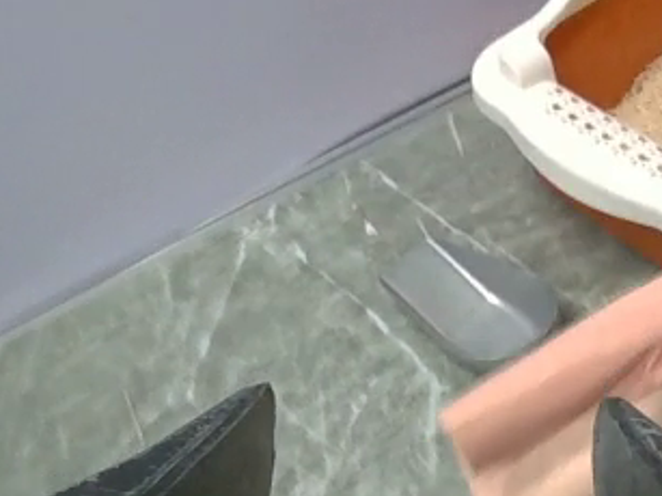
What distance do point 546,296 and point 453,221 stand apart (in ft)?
0.388

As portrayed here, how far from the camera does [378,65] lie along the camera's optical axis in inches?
30.23

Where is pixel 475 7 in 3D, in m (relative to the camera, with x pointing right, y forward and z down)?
(0.132, 0.772, -0.218)

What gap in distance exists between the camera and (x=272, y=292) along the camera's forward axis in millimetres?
676

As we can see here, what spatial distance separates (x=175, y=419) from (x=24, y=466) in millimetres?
112

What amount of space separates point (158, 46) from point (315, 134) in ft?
0.542

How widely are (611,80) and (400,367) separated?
28.8 centimetres

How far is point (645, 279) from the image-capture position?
56.9 cm

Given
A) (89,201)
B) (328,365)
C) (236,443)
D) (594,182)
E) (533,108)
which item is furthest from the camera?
(89,201)

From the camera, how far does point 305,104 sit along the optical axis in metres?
0.761

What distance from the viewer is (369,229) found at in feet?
2.276

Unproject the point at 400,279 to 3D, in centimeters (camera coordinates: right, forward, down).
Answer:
(5.3, 64.3, 2.4)

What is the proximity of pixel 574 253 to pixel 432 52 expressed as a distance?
10.50 inches

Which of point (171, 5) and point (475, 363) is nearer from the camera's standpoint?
point (475, 363)

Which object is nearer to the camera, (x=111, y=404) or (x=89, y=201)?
(x=111, y=404)

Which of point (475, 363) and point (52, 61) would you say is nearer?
point (475, 363)

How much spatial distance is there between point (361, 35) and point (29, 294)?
0.356 metres

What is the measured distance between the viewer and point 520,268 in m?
0.611

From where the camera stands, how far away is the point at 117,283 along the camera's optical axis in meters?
0.743

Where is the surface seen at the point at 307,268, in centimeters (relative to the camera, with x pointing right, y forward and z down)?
(-1.7, 68.4, 1.7)

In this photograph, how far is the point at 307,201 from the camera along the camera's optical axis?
29.34 inches

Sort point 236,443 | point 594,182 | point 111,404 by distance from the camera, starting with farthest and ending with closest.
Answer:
1. point 111,404
2. point 594,182
3. point 236,443

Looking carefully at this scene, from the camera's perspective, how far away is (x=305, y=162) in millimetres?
787
